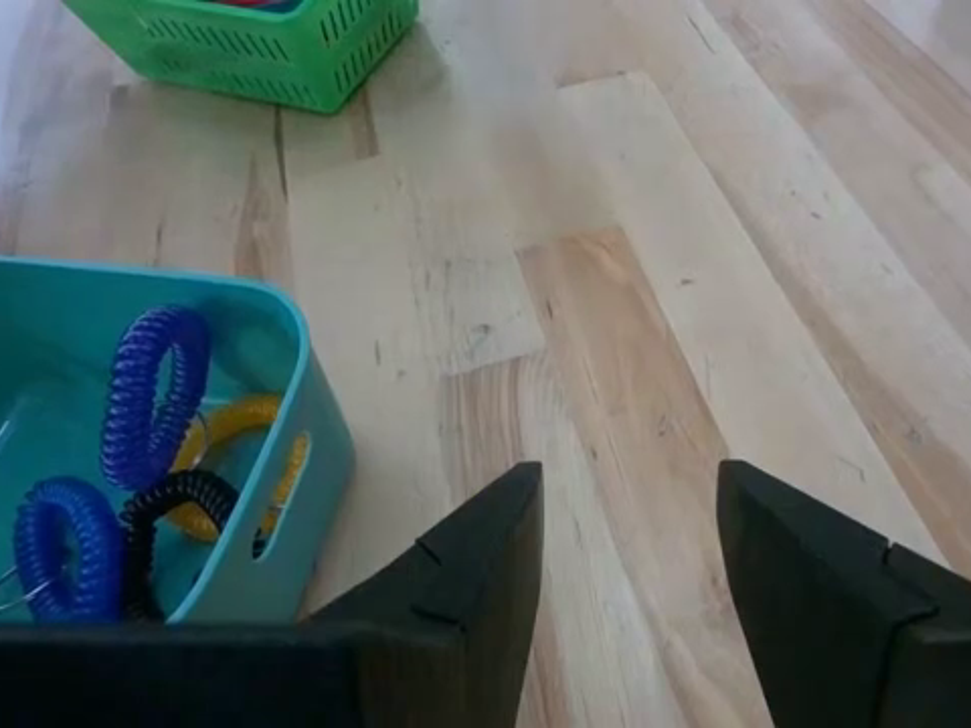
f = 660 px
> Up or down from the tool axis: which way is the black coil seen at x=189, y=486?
Down.
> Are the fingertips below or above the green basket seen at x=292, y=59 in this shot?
Below.
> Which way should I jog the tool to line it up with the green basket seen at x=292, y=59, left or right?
Left.
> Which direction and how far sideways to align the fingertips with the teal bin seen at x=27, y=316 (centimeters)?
Left by 18.6 centimeters.
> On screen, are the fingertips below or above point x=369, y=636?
Above.
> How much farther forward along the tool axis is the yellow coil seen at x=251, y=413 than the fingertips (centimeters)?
About 10.0 centimeters.
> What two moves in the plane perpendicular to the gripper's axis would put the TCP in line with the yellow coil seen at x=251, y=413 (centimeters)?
Left by 11.6 centimeters, down by 3.1 centimeters.
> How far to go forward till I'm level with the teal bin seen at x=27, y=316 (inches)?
About 4.1 inches.
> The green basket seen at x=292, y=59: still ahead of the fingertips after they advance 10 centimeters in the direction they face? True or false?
True.
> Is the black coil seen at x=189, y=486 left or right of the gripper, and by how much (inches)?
Left by 4.7 inches.
